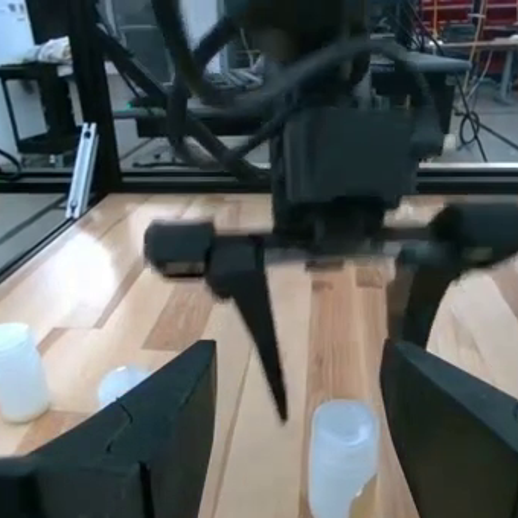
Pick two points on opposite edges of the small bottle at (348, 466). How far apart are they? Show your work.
Real size ≈ 3.2 cm
Edges: (310, 464), (377, 468)
Apparent size = √((377 − 310)² + (468 − 464)²) = 67 px
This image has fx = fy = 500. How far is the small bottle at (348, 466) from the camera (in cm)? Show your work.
Depth = focal length × real size / apparent size = 500 × 3.2 / 67 = 23.9 cm
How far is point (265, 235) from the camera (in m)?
0.241
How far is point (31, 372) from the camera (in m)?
0.320
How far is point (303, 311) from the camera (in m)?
0.443
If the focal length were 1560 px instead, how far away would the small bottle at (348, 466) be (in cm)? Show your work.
Depth = focal length × real size / apparent size = 1560 × 3.2 / 67 = 74.5 cm
